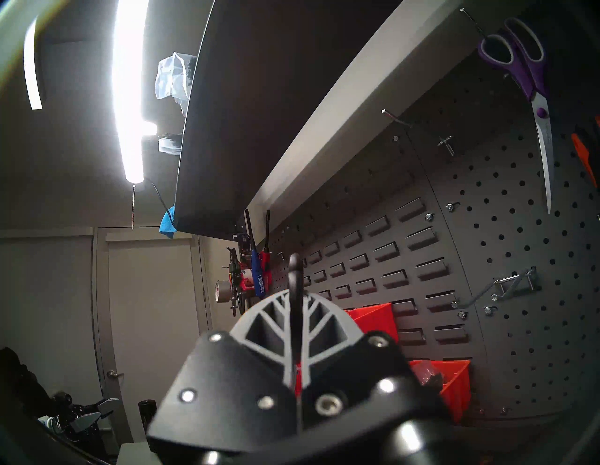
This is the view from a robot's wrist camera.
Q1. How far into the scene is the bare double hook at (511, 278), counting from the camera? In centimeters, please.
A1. 23.8

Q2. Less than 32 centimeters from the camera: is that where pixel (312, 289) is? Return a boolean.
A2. False

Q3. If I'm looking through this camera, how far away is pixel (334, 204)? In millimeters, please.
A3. 528

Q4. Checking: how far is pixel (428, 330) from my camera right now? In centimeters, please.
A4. 33.7

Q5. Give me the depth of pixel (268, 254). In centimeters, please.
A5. 69.9

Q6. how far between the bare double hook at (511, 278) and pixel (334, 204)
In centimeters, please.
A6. 36.0

